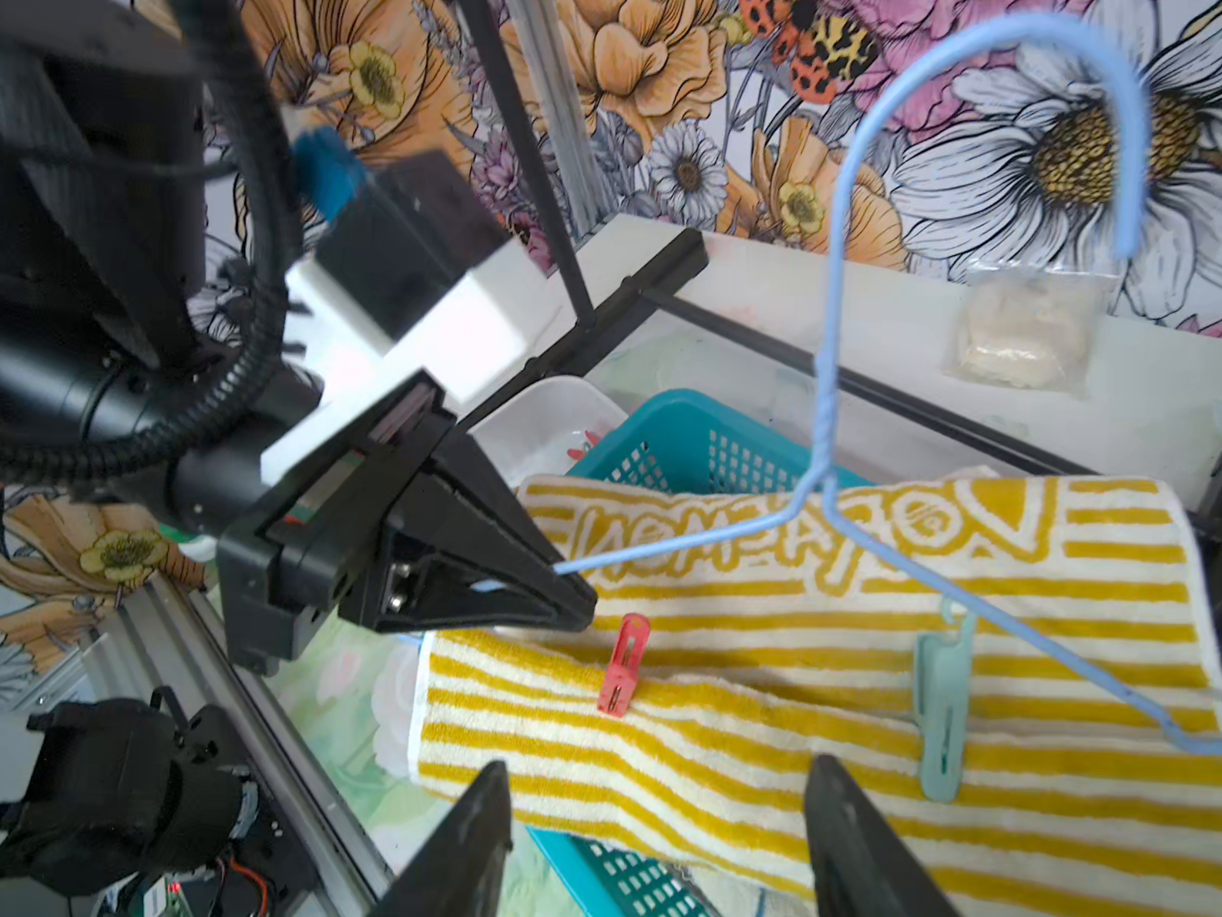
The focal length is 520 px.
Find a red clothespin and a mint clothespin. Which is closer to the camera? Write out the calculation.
Red clothespin: at (621, 676), depth: about 23.3 cm
Mint clothespin: at (945, 656), depth: about 20.2 cm
Comparison: 20.2 < 23.3
Closer to the camera: mint clothespin
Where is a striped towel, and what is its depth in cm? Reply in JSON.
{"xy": [1094, 826], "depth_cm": 19.0}
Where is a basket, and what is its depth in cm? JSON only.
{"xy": [688, 448], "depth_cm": 42.0}
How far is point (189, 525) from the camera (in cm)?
16.5
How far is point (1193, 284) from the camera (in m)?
0.452
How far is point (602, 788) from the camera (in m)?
0.235
